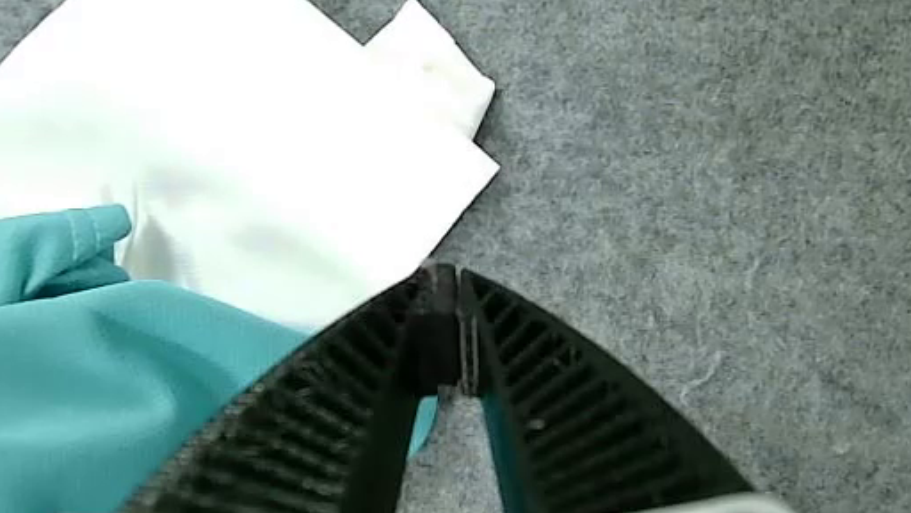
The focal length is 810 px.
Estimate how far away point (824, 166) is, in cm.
24.5
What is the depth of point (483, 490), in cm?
24.9
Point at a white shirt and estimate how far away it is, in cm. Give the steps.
Pixel: (244, 157)
Endpoints: (0, 63), (478, 193)
Apparent size = √((478 - 0)² + (193 - 63)²) = 495 px
True size ≈ 14.1 cm
Depth = focal length · true size / apparent size = 810 · 14.1 / 495 = 23.1 cm
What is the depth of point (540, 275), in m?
0.247
